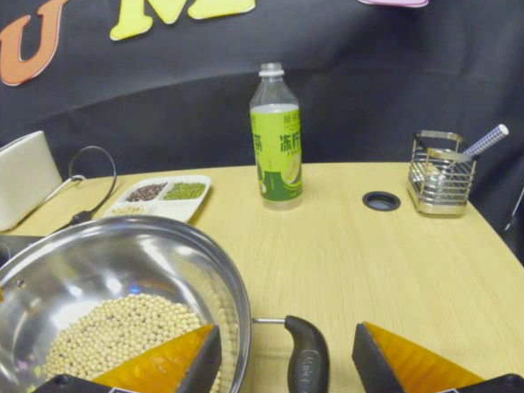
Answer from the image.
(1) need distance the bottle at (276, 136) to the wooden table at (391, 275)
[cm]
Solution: About 22.3 cm apart.
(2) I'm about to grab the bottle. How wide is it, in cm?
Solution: Close to 6.0 cm.
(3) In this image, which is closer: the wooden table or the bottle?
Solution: The wooden table is closer.
